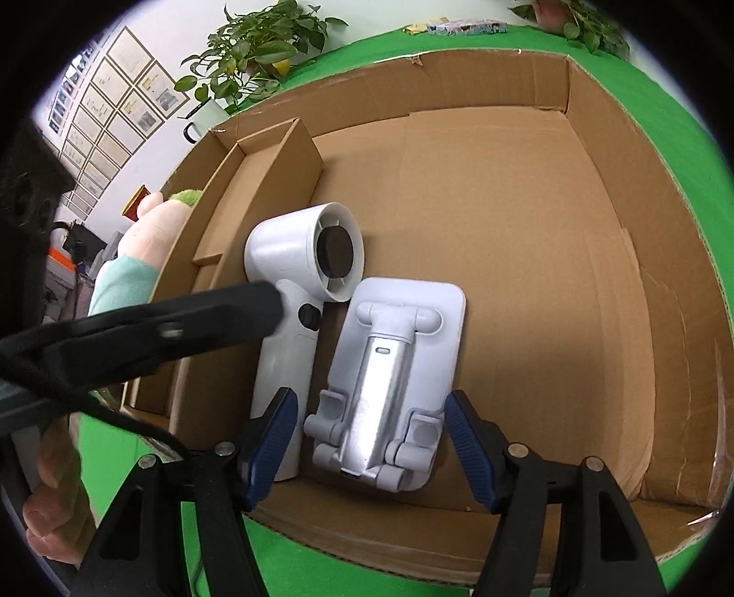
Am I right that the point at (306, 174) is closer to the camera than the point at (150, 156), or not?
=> Yes.
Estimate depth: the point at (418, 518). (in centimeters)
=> 10 centimetres.
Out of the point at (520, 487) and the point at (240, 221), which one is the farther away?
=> The point at (240, 221).
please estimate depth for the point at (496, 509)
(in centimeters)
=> 6 centimetres.
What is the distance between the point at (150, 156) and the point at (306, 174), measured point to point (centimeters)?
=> 185 centimetres.
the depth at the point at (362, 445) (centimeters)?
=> 12 centimetres.
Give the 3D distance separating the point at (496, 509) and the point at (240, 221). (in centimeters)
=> 20 centimetres.
